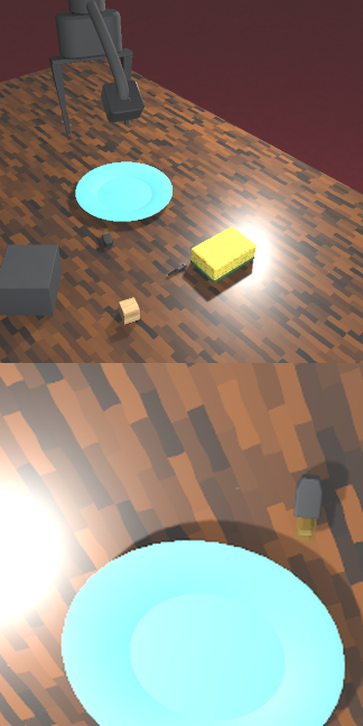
Query: Estimate the camera's range to the plug at (x=307, y=506). Tell me briefly.
Result: Along the camera's viewing axis, the plug at (x=307, y=506) is 31.4 cm out.
Query: Where along the depth axis is the plate at (x=203, y=655), counting from the camera? Tell me briefly.
Result: In camera coordinates, the plate at (x=203, y=655) has a depth of 38.1 cm.
Query: If I'm looking through this camera, how far away is the point at (x=7, y=405)? Tell me briefly.
Result: The distance from the camera to the point at (x=7, y=405) is 34.5 cm.
